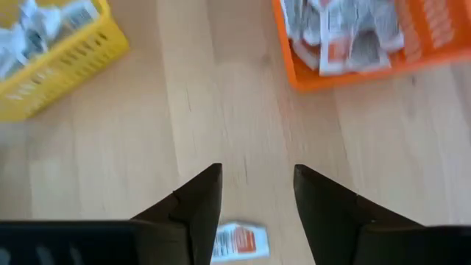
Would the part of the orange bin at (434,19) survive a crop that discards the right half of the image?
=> no
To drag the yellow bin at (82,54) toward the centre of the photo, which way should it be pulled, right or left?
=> right
